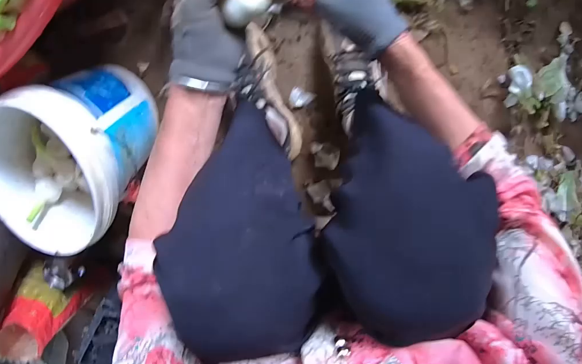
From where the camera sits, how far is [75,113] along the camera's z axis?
39.8 centimetres

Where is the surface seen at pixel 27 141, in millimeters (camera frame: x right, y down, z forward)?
(-460, -73, 495)

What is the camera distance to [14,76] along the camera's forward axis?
49.1 cm

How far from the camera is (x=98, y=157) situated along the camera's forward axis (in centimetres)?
40.9

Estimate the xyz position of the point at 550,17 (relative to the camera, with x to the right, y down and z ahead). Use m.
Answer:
(0.466, -0.285, 0.448)

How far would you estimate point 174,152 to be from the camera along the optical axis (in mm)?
315

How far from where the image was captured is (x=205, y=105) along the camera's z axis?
0.316 meters

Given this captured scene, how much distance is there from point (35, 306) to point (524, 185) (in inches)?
31.35

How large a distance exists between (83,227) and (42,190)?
10.4cm

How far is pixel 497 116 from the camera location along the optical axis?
568 millimetres

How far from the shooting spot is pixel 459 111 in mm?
290

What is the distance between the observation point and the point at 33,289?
0.557 metres

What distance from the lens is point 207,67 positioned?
289 millimetres

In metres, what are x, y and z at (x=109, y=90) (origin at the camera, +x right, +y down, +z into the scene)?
(-0.286, -0.149, 0.499)
